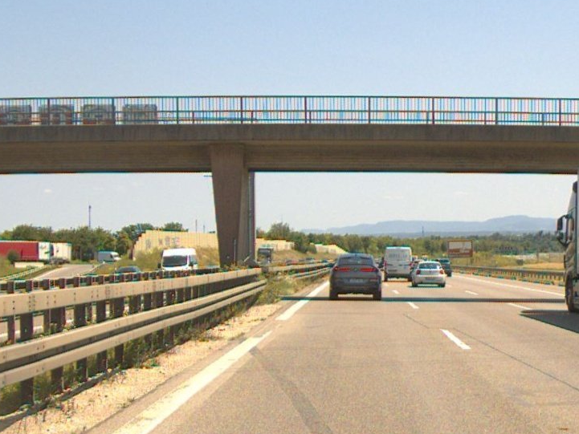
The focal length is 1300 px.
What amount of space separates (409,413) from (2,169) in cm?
3927

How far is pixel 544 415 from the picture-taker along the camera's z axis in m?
13.0

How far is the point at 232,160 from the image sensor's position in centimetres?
4970

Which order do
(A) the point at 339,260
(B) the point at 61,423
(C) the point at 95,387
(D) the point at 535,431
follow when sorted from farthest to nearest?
(A) the point at 339,260 → (C) the point at 95,387 → (B) the point at 61,423 → (D) the point at 535,431

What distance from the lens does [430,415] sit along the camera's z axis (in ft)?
42.9

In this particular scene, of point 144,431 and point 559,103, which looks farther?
point 559,103

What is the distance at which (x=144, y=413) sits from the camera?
1344cm

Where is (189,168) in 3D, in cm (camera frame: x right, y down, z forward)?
(-380, -175, 5014)

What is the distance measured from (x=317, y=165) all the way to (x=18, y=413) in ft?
121

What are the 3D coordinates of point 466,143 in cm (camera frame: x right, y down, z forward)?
(665, -266, 4835)

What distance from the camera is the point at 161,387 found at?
53.4 ft

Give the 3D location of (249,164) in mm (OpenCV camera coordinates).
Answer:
(-1513, -1894, 49983)

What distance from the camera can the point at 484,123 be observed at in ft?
174

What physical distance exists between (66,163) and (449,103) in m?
14.8

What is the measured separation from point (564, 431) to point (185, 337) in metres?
14.0

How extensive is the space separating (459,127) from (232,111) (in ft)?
33.1

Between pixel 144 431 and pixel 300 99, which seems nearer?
pixel 144 431

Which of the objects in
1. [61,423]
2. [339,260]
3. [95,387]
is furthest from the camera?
[339,260]

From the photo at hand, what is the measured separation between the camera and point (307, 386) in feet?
53.3

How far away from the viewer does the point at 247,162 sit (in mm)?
49944

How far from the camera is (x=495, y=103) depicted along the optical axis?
1905 inches

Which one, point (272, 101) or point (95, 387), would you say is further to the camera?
point (272, 101)

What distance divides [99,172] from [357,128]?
1001 centimetres
